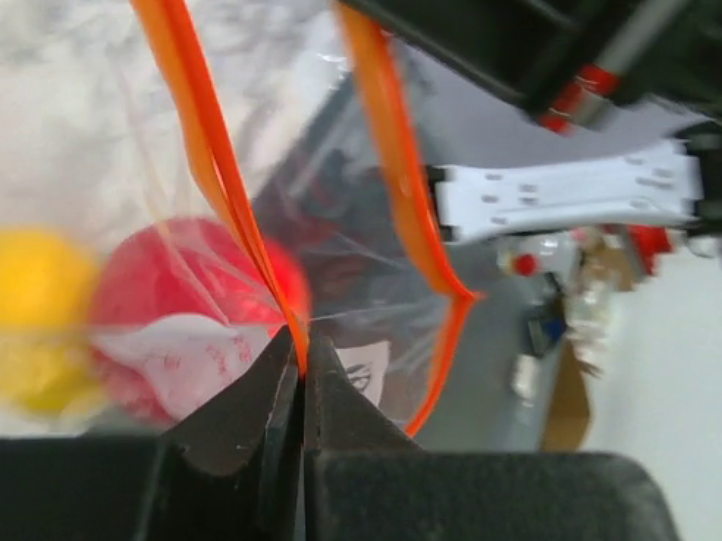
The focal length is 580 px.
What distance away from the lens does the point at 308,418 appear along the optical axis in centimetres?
9.0

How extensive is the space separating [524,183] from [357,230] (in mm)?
200

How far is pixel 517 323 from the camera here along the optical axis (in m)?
0.880

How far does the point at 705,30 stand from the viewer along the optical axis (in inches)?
5.66

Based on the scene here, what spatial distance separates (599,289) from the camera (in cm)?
273.1

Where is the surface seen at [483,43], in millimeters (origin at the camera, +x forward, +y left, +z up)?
(160, -33, 62)

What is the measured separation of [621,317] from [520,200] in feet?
8.580

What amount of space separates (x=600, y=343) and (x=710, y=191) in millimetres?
2403

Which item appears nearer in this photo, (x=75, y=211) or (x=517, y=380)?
(x=75, y=211)

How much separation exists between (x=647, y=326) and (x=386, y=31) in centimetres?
284.8

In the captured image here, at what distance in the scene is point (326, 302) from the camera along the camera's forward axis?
1.815 ft

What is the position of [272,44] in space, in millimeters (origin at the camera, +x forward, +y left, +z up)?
(544, 85, 215)

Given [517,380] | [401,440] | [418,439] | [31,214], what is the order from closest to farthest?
[401,440] < [31,214] < [418,439] < [517,380]

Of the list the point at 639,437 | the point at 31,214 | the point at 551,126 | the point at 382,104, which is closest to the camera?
the point at 551,126

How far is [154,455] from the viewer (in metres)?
0.037

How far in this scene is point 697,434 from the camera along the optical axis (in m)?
2.257

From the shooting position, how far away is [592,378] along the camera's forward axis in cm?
260.3

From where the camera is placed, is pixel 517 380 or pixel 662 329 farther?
pixel 662 329

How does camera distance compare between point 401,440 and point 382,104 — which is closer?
point 401,440

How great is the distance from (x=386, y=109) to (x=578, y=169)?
1.040 feet

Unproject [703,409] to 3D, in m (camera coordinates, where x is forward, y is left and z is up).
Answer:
(2.307, -1.339, -0.546)

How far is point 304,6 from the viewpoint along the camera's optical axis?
0.586m

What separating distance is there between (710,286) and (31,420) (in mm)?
2876
